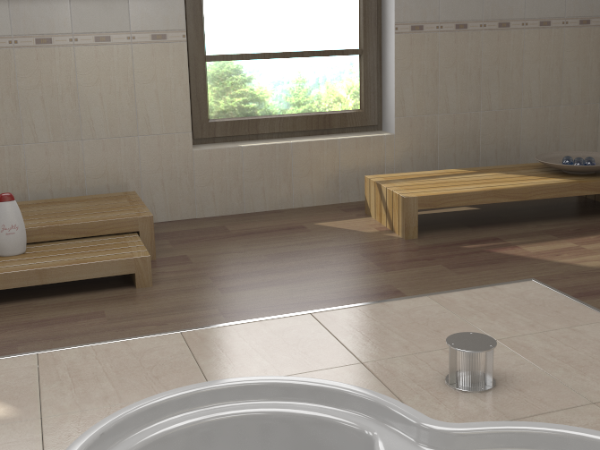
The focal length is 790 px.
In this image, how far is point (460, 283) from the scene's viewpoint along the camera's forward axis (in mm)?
3348

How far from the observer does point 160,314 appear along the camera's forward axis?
3077 mm

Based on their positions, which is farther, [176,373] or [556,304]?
[556,304]

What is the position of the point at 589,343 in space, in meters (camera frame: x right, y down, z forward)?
(0.97, 0.40, 2.70)

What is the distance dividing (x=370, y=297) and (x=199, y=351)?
0.80m

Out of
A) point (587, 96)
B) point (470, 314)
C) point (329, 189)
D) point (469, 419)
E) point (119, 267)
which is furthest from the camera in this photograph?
point (587, 96)

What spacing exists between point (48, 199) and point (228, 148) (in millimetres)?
1042

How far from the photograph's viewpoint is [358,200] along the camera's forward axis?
4.91 m

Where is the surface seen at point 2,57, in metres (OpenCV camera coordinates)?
(-1.54, -0.87, 4.05)

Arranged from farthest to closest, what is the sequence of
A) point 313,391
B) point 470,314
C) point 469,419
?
point 470,314 → point 313,391 → point 469,419

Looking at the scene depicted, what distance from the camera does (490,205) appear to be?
4.71 m

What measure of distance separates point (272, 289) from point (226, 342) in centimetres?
58

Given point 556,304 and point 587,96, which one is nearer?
point 556,304

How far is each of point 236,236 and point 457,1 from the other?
2033 mm

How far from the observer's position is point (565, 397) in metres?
2.33

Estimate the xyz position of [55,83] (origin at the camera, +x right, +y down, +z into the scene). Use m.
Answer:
(-1.30, -0.75, 4.16)

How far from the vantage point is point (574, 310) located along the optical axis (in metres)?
3.01

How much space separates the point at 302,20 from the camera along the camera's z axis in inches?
186

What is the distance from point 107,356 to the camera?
8.85ft

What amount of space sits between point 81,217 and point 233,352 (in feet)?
4.55

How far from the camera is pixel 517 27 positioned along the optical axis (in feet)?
16.4

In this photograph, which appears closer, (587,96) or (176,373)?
(176,373)

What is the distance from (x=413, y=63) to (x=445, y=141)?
55cm
